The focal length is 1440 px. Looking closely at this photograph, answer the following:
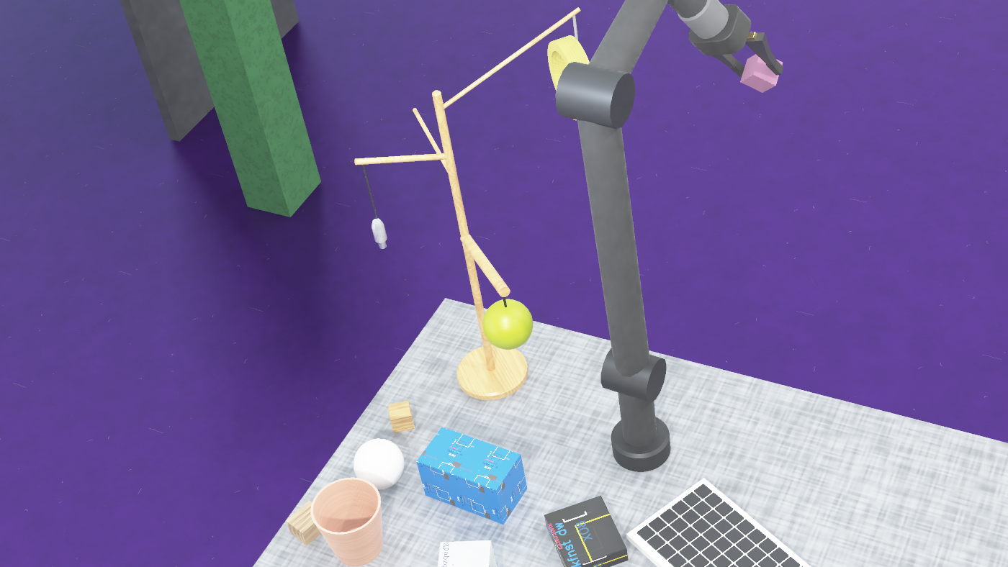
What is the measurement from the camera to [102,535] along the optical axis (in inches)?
113.00

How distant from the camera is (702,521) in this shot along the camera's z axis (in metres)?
1.774

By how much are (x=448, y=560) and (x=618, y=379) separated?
0.991 ft

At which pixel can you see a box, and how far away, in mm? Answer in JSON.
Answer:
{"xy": [586, 535], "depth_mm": 1771}

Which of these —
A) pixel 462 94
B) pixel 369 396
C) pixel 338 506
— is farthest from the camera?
pixel 369 396

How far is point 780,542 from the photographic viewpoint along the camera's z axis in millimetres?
1741

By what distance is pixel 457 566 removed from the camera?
169.9 cm

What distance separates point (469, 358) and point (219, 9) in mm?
1425

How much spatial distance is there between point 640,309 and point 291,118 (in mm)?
1917

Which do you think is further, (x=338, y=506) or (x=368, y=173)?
(x=368, y=173)

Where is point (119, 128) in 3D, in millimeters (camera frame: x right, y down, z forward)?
(-1047, -422, 3914)

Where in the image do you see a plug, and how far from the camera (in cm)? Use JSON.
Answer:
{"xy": [379, 232], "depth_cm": 177.9}

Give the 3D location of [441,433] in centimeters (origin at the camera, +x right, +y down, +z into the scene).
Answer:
(-8.2, 19.4, 186.5)

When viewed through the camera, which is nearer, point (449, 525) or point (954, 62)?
point (449, 525)

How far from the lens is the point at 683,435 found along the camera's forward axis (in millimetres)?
1900

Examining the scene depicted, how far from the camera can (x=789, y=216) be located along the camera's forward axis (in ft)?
10.800

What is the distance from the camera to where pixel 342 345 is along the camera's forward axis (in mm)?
3179

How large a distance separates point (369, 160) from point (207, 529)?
1.362 meters

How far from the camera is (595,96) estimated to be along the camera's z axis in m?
1.452
